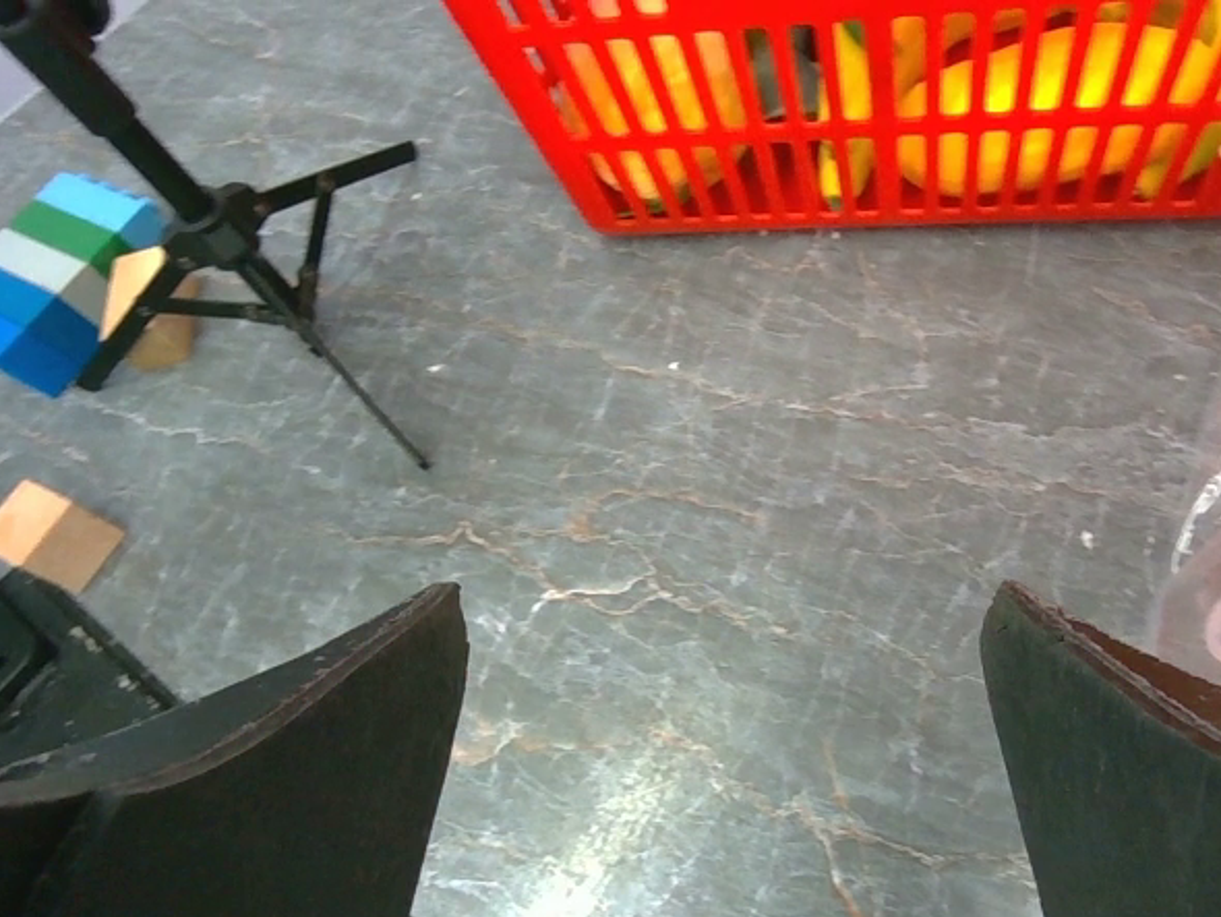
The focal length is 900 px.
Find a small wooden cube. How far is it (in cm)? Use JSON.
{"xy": [38, 533], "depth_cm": 33.8}
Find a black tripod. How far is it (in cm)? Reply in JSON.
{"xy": [222, 239], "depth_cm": 33.7}
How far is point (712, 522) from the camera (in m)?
0.327
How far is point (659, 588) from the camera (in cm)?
31.9
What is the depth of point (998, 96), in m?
0.300
